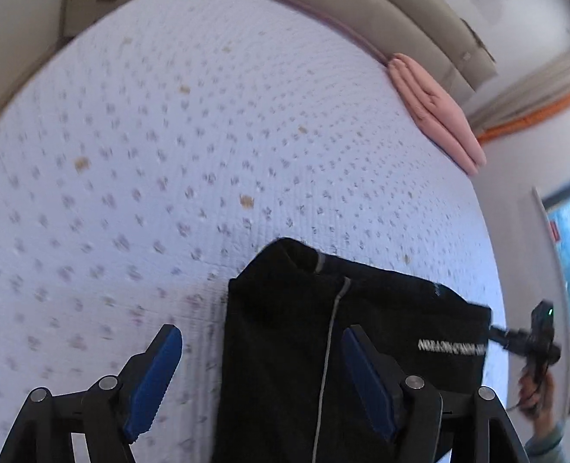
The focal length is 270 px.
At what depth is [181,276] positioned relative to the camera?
0.865 feet

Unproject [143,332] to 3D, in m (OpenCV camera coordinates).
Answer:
(-0.137, 0.096, 0.219)

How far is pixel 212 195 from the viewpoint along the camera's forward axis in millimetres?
324

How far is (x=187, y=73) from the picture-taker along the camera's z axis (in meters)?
0.392

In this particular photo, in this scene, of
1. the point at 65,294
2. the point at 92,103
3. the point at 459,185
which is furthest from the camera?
the point at 459,185

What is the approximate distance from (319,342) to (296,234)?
0.530 feet

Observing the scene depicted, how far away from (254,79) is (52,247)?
1.552ft

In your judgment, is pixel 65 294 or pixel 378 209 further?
pixel 378 209

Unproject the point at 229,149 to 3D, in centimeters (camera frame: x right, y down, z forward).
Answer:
(-7.8, -12.1, 37.0)

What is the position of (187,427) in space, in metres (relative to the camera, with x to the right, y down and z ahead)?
(-0.095, 0.193, 0.198)

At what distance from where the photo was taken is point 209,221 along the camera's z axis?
308 millimetres

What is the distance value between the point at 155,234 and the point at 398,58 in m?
1.512

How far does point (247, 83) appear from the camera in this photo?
1.524 ft

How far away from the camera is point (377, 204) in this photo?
1.738 ft

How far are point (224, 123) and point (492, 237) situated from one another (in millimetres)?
2111

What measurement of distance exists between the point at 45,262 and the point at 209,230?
0.632 ft

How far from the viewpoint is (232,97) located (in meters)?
0.425

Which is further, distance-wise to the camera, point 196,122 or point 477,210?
point 477,210

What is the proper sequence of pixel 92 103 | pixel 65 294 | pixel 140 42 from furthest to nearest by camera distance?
pixel 140 42, pixel 92 103, pixel 65 294

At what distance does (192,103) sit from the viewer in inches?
14.55

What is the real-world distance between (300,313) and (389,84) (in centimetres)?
126.9

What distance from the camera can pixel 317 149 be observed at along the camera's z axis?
0.488 m

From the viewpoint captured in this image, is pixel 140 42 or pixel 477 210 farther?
pixel 477 210
